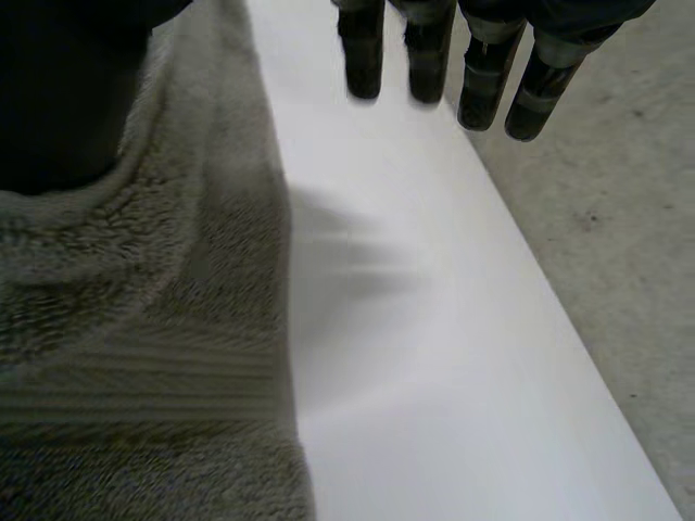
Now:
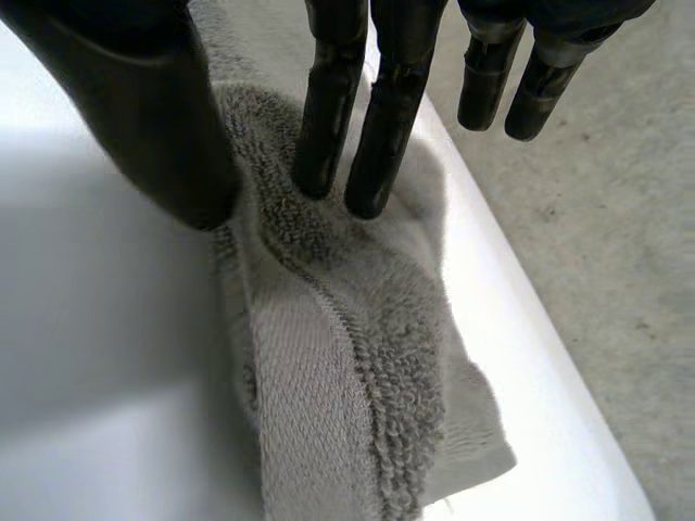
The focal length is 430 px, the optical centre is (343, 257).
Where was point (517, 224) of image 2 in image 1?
[547, 234]
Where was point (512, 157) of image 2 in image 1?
[539, 147]
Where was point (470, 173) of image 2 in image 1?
[487, 171]
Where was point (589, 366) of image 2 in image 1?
[655, 436]
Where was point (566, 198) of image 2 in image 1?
[613, 197]
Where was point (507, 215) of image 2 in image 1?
[534, 223]
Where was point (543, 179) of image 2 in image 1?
[581, 174]
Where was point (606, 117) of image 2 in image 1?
[670, 83]
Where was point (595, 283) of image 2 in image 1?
[660, 316]
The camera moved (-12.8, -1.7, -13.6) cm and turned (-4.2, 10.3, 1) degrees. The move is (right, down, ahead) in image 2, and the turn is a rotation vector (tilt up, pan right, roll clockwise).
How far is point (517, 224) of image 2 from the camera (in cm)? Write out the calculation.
In image 1: (547, 234)
Lens distortion: small
Corrected for the turn = (547, 234) rotated by (4.2, -10.3, -1) degrees = (459, 202)
Parallax in x = 459 - 517 = -58 px
Pixels from centre = 459 - 343 = 116 px
Depth = (focal length * move right - pixels from centre * move ahead) / parallax = (430 * (-12.8) - 116 * (-13.6)) / (-58) = (-5504 - (-1577.6)) / (-58) = -3926.4 / (-58) = 67.7 cm
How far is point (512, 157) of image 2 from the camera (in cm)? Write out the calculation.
In image 1: (539, 147)
Lens distortion: small
Corrected for the turn = (539, 147) rotated by (4.2, -10.3, -1) degrees = (453, 118)
Parallax in x = 453 - 512 = -59 px
Pixels from centre = 453 - 343 = 110 px
Depth = (focal length * move right - pixels from centre * move ahead) / parallax = (430 * (-12.8) - 110 * (-13.6)) / (-59) = (-5504 - (-1496)) / (-59) = -4008 / (-59) = 67.9 cm
